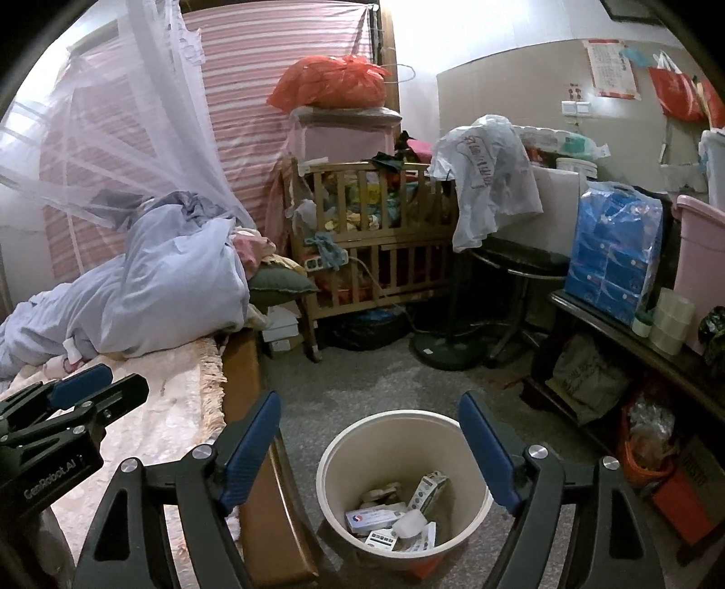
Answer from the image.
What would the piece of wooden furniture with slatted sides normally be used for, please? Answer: A baby to sleep in
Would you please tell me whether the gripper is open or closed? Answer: Open
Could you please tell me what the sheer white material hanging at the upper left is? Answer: A mosquito net
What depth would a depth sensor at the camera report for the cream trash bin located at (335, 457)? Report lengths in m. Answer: 0.399 m
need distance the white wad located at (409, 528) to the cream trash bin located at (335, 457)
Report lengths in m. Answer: 0.201 m
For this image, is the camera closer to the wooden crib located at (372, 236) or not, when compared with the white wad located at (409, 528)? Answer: nope
